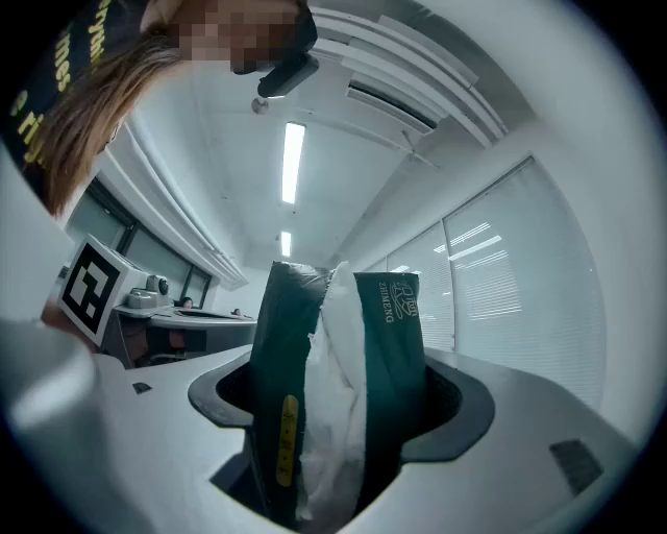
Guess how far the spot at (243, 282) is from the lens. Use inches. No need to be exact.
~173 inches.
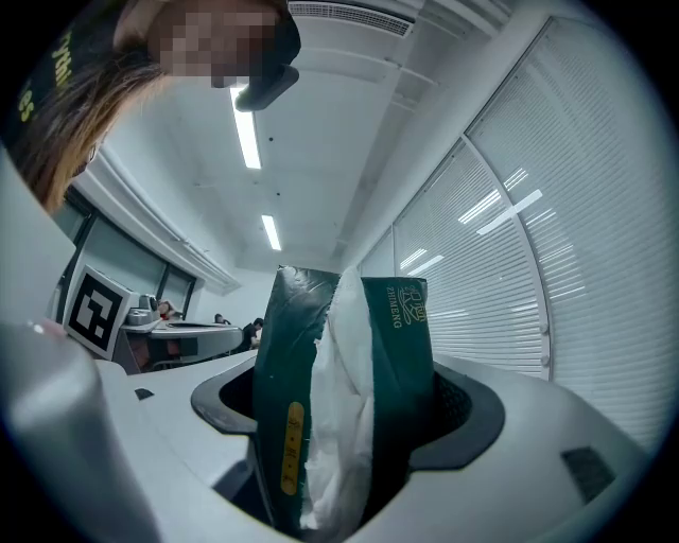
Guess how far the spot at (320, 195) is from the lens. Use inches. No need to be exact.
~107 inches.
